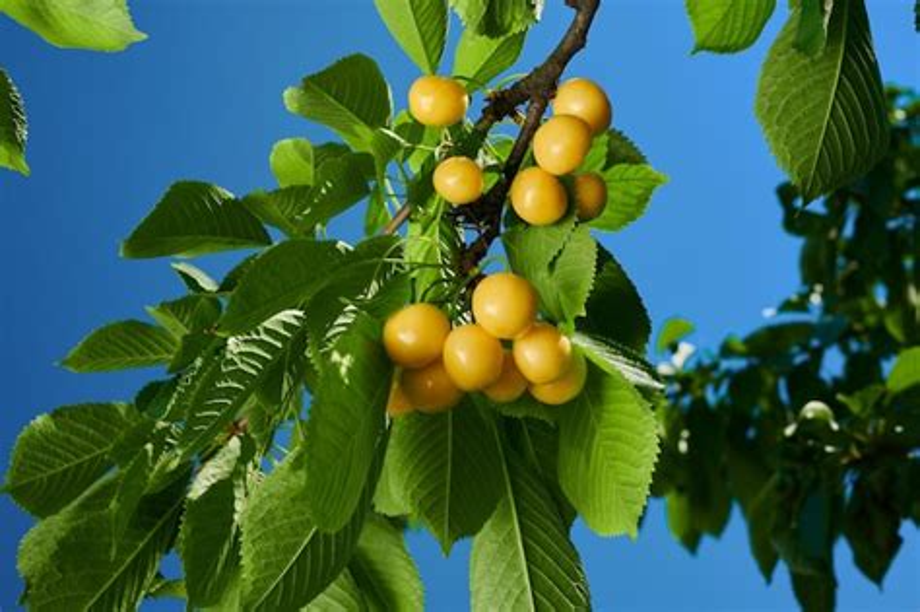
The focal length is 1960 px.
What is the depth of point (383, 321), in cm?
65.3
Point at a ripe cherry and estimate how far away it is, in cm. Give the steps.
Pixel: (416, 335)
Opposite edges: (391, 358), (443, 313)
Size in the image = sqrt((443 - 391)**2 + (358 - 313)**2) = 69 px
True size ~ 2.2 cm
Distance = focal length * true size / size in the image = 1960 * 2.2 / 69 = 62.5 cm
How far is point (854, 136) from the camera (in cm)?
71.9
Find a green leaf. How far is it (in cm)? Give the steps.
Pixel: (346, 422)
Opposite edges: (325, 529), (365, 315)
Size in the image = sqrt((365 - 325)**2 + (529 - 315)**2) = 218 px
True size ~ 6.9 cm
Distance = focal length * true size / size in the image = 1960 * 6.9 / 218 = 62.0 cm
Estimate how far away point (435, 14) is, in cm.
76.5
